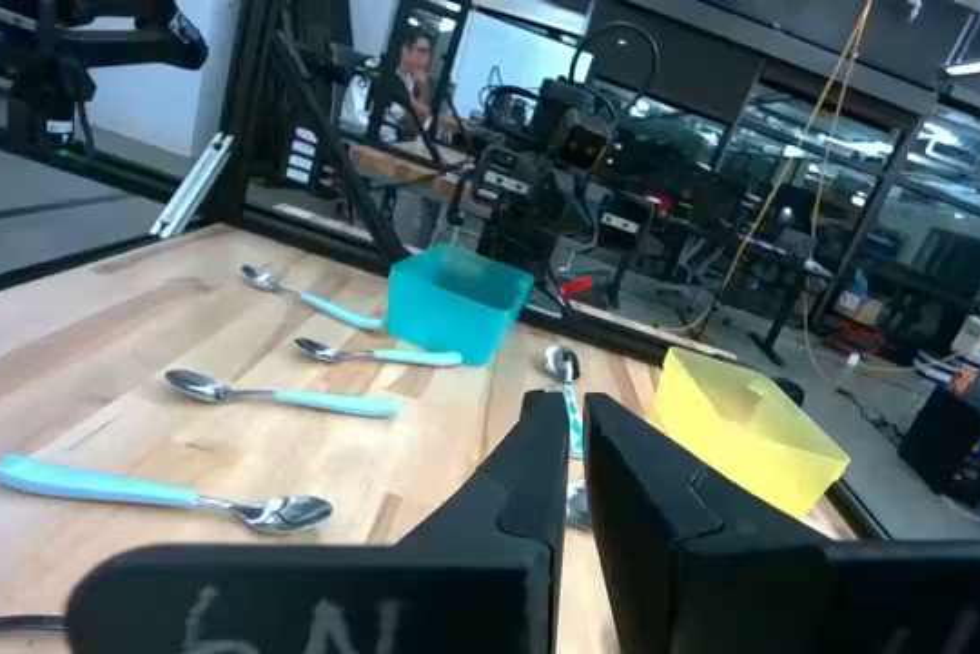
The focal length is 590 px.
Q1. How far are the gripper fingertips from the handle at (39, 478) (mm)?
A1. 303 mm.

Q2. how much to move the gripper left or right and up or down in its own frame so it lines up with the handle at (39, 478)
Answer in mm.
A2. Left by 245 mm / down by 112 mm.

